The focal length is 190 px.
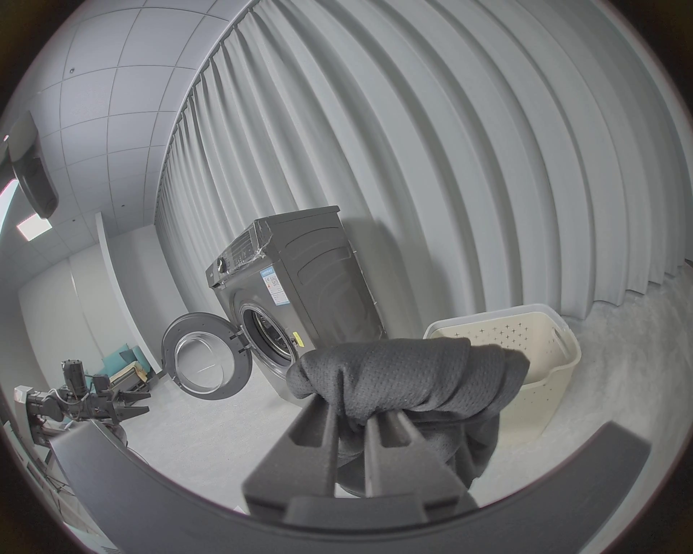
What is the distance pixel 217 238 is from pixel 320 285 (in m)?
1.511

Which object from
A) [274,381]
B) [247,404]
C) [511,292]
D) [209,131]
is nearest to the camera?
[511,292]

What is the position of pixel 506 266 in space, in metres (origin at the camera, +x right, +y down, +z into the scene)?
(0.639, -0.038, 0.613)

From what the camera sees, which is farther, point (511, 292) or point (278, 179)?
point (278, 179)

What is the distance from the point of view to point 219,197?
1.297m

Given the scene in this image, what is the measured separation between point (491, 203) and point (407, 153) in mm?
390

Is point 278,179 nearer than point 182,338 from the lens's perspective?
No

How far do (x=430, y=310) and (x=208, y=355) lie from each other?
3.601 feet

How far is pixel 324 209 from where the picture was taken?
0.682 metres

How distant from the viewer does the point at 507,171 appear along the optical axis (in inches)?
20.46

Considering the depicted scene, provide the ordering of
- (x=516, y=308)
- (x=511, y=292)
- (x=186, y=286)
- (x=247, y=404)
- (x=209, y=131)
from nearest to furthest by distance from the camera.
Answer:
(x=516, y=308)
(x=511, y=292)
(x=247, y=404)
(x=209, y=131)
(x=186, y=286)

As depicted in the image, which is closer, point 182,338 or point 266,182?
point 182,338

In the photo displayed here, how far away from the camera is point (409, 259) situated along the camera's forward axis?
32.29 inches

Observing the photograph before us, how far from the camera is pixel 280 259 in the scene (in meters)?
0.486

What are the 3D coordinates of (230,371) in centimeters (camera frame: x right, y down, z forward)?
(-56.7, 46.2, 75.7)

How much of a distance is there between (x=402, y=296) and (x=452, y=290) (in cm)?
26.4

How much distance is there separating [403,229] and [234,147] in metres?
1.297

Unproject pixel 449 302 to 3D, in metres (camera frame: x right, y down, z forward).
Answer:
(0.513, 0.133, 0.864)

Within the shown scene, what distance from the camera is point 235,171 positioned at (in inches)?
46.41

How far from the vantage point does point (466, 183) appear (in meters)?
0.622

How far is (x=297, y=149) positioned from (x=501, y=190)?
3.286 ft

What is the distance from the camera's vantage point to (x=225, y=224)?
4.662 ft

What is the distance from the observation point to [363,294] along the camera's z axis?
781 millimetres
